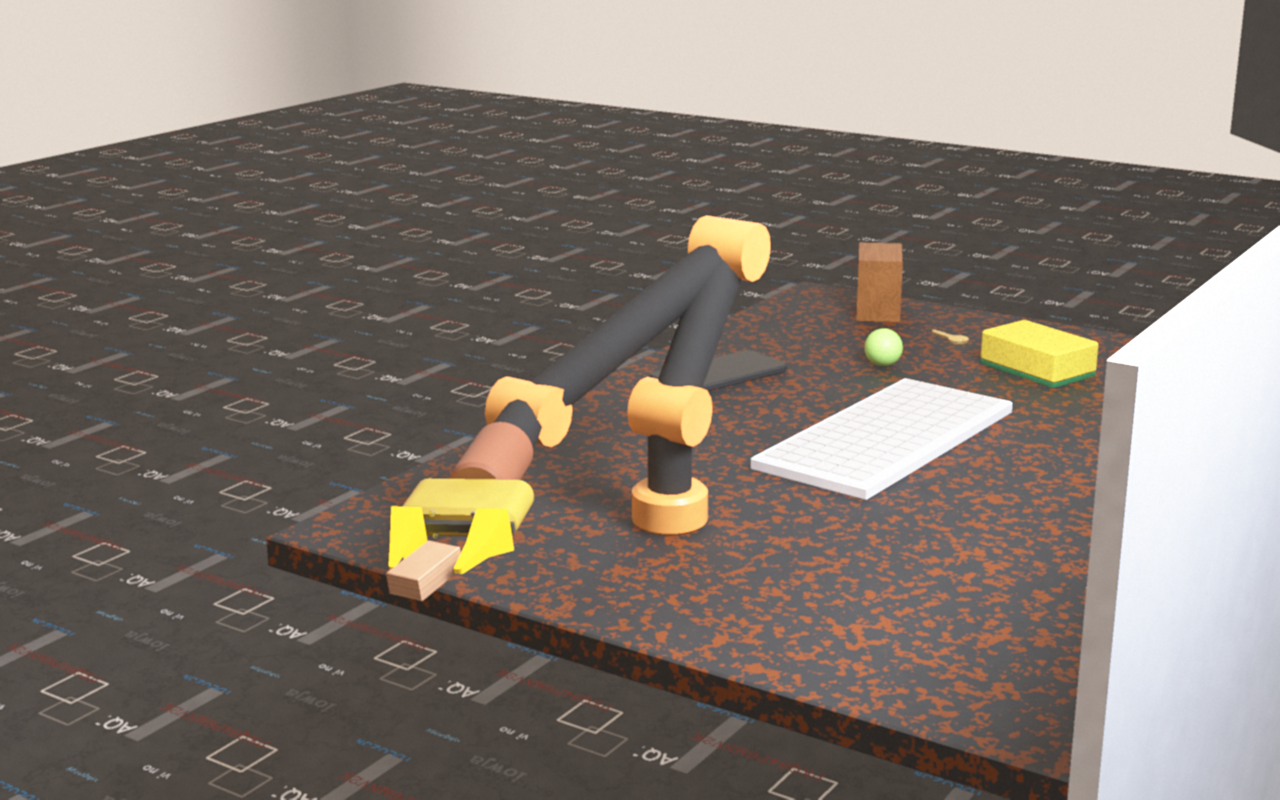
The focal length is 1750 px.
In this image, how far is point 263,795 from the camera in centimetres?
238.8

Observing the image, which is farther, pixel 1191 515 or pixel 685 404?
pixel 685 404

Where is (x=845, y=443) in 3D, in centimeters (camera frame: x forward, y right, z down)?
(173.0, 20.3, 4.3)

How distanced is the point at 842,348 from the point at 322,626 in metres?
1.180

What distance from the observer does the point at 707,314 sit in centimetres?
155.5

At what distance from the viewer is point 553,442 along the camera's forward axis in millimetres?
1525

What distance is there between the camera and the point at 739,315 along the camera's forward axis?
86.87 inches

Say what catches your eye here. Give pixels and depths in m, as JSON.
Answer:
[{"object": "block", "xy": [423, 570], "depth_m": 1.276}, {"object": "sponge", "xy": [1039, 353], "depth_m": 1.942}]

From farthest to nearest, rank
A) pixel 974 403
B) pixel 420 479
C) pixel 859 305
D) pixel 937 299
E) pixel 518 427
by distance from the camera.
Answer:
pixel 937 299 > pixel 859 305 > pixel 974 403 > pixel 420 479 > pixel 518 427

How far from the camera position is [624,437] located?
1797 millimetres

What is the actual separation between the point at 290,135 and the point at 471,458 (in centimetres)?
571.7

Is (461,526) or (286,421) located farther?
(286,421)

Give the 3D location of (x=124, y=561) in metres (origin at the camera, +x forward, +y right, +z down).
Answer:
(3.110, -0.917, 0.287)

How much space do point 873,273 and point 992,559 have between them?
0.710 metres

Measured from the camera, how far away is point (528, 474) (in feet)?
5.582

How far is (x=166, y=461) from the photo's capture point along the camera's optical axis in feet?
11.708

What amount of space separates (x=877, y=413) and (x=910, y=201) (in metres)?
4.051

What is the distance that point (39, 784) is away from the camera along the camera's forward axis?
7.929 ft
